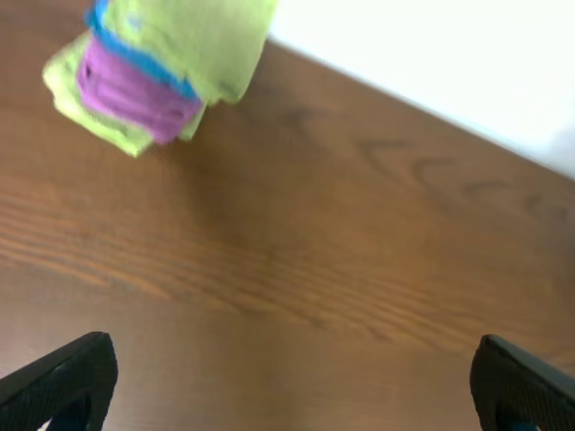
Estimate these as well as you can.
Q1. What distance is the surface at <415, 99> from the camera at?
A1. Maybe 60.9 cm.

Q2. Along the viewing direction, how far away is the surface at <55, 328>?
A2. About 35.4 cm.

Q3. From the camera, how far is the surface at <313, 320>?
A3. I'd say 45.7 cm.

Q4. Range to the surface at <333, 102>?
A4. Roughly 53.9 cm from the viewpoint.

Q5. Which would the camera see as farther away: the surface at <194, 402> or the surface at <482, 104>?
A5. It's the surface at <482, 104>.

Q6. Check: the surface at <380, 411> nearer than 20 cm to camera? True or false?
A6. false

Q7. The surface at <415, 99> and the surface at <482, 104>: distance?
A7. ~10.5 cm

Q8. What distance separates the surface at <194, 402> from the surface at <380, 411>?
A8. The distance is about 22.5 cm.

